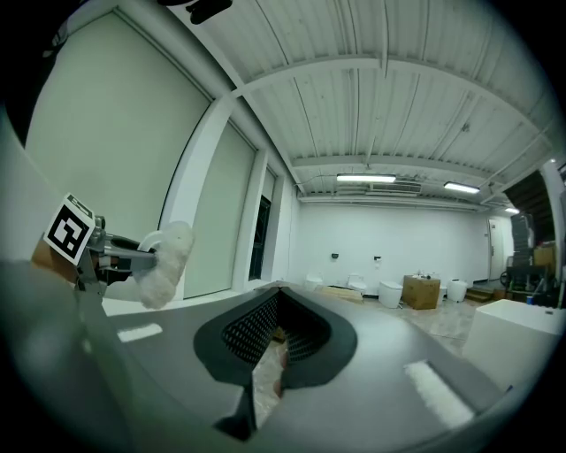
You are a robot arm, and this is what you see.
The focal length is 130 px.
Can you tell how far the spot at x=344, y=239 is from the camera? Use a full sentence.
Seen from the camera, the spot at x=344, y=239 lies at a depth of 10.5 ft.
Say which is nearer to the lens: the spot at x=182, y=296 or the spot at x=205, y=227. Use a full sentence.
In the comparison between the spot at x=182, y=296 and the spot at x=205, y=227, the closer to the camera is the spot at x=182, y=296.
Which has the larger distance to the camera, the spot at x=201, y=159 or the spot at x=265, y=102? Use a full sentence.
Ranking the spot at x=201, y=159 and the spot at x=265, y=102 by depth, the farther comes out as the spot at x=265, y=102.
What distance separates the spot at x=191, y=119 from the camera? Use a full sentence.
The picture puts the spot at x=191, y=119 at a depth of 3.1 ft.
